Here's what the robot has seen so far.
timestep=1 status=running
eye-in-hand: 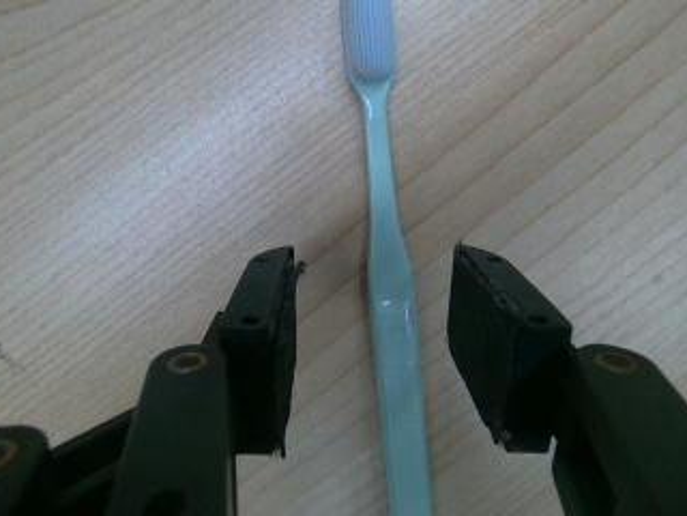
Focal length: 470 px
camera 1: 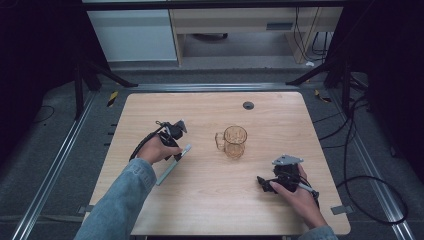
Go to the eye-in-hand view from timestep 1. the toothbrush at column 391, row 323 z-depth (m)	0.13
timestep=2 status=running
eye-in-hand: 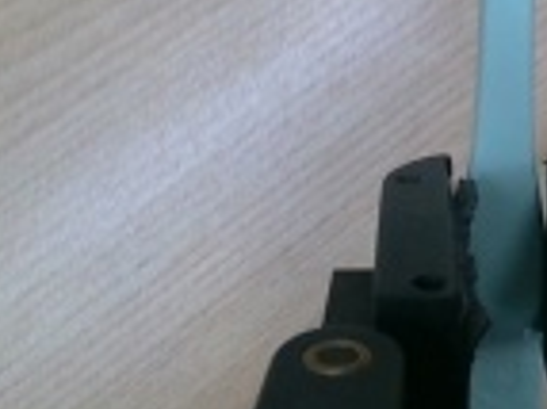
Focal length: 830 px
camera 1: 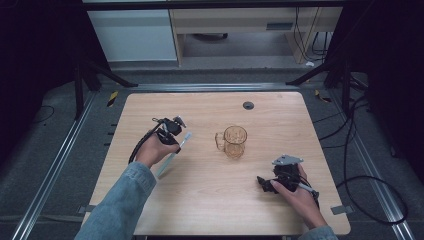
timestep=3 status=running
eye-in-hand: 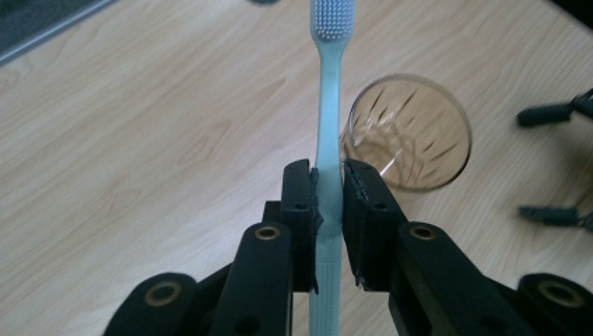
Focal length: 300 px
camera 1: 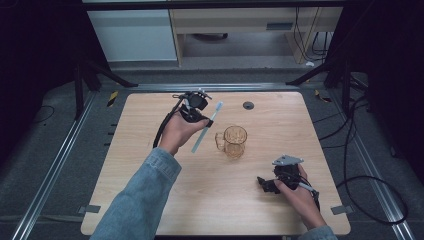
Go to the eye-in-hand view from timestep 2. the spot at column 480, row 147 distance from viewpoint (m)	0.10
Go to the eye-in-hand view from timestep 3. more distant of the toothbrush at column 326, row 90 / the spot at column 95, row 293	spot at column 95, row 293
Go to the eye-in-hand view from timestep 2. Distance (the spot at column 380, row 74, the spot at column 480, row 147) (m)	0.05
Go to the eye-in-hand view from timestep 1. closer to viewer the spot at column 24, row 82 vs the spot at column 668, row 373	spot at column 24, row 82
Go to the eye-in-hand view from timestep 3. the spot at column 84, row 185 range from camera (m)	0.26
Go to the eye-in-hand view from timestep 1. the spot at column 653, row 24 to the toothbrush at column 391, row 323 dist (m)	0.10
